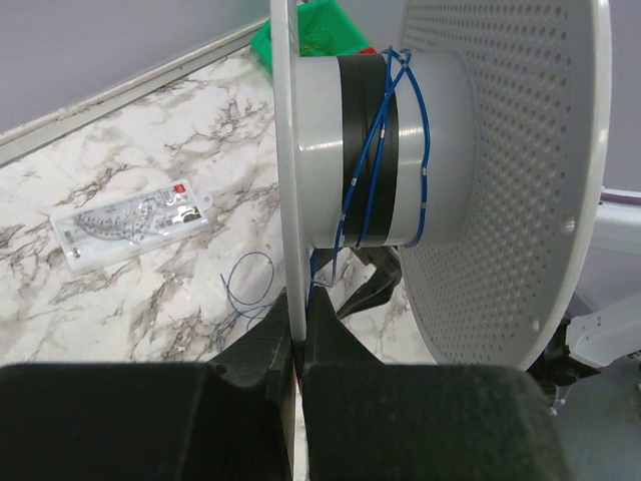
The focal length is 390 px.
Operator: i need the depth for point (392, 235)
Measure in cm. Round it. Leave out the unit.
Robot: 16
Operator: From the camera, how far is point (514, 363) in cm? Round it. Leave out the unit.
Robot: 12
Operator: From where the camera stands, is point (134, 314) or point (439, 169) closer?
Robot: point (439, 169)
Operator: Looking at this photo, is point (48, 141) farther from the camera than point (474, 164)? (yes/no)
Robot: yes
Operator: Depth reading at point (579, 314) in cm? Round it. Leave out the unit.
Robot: 84
